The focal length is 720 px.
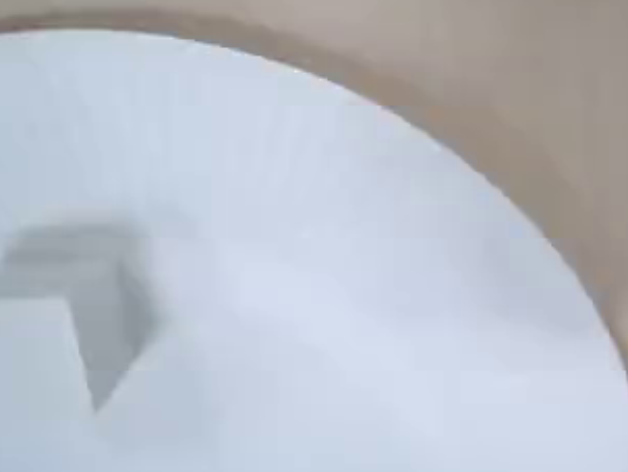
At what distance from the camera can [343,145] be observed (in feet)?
0.39

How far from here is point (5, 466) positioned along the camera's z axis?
0.15 meters

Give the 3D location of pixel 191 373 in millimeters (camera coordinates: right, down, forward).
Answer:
(-25, 28, 142)

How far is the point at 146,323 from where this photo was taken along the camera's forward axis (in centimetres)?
13.8

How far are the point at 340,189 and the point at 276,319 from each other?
31 mm

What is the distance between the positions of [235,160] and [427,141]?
31 mm

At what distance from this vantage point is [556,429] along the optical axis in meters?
0.13

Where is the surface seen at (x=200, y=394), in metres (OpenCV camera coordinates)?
(-0.023, 0.032, 0.144)

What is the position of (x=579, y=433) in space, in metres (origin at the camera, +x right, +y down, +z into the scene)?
(0.050, 0.037, 0.134)

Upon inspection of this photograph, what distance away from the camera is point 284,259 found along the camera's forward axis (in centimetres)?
13.2

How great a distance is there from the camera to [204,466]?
0.15m

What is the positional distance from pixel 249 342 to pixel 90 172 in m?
0.04

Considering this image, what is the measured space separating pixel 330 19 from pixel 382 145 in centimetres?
2.3

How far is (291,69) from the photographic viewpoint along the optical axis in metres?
0.11

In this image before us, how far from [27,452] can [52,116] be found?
0.08m

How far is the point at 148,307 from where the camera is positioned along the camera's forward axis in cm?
13.7

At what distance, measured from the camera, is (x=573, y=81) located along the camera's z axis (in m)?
0.13

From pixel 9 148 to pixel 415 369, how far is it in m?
0.08
